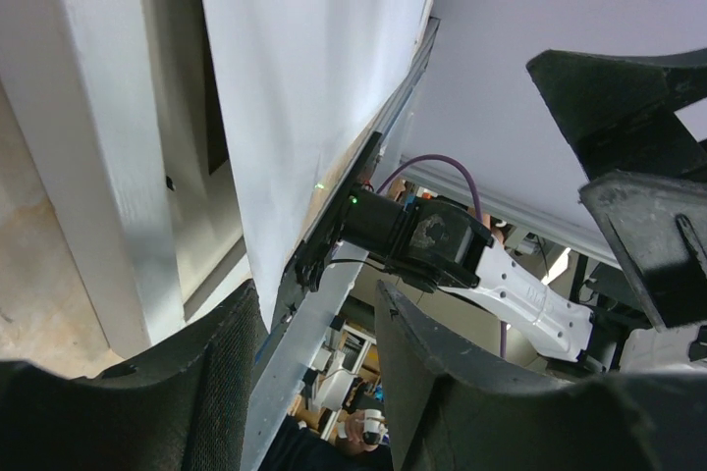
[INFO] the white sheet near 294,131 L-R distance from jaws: left by 0.012m
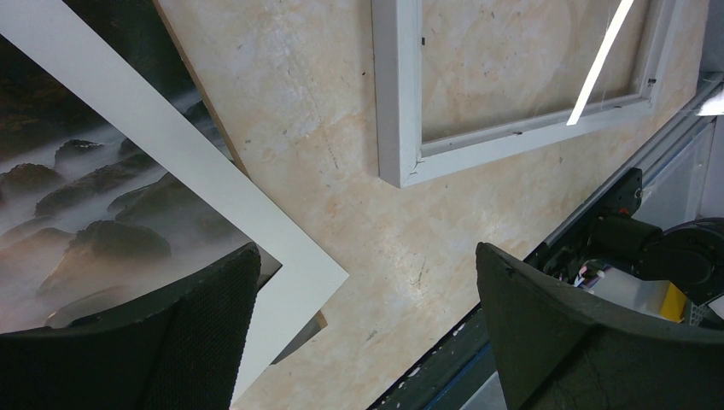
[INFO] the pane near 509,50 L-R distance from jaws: right by 0.111m
